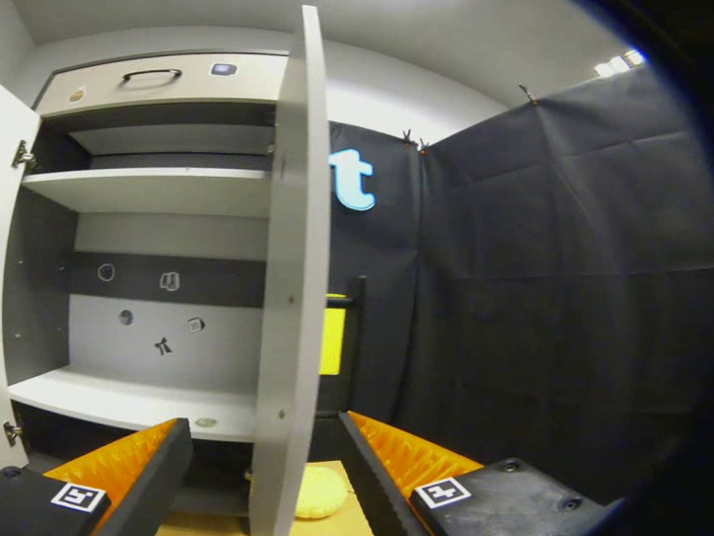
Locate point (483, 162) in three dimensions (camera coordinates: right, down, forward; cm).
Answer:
(51.3, -44.0, 108.1)

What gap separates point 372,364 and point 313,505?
2.449 feet

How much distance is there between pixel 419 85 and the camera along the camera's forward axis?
69.44 inches

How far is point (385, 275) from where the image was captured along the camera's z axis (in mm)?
1313

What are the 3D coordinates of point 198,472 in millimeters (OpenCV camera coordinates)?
(-296, 505, 479)

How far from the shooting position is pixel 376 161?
4.546 feet

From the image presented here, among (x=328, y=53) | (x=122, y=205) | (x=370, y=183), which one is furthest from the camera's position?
(x=328, y=53)

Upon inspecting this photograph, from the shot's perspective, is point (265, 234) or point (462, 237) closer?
point (265, 234)

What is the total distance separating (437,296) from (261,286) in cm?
78.7

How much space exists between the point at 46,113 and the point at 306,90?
0.549 m

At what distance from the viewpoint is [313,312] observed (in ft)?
0.588

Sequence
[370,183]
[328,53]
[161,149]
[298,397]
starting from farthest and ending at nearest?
[328,53] → [370,183] → [161,149] → [298,397]

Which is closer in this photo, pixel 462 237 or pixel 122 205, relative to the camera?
pixel 122 205

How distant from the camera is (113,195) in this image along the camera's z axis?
0.445 metres

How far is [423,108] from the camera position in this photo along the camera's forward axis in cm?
170.5

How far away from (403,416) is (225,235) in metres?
1.080

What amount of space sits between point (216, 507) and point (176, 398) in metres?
0.270

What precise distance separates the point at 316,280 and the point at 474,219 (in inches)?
41.78

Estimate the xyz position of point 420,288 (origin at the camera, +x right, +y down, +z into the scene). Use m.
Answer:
(0.276, 0.096, 1.331)

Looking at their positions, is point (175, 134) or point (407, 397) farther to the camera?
point (407, 397)

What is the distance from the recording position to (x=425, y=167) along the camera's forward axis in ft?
4.704

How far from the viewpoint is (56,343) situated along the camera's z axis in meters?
0.426

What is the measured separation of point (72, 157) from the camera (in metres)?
0.448
